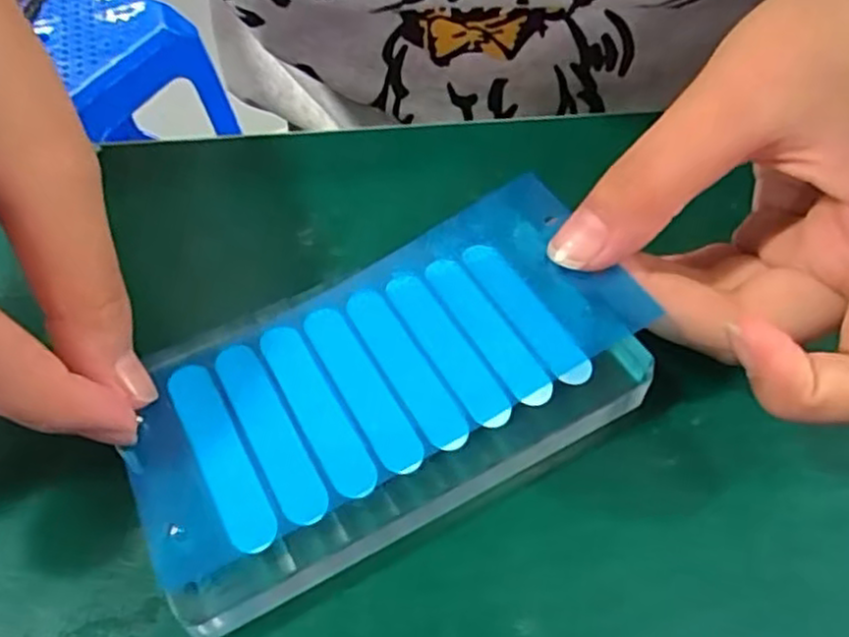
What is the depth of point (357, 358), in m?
0.161
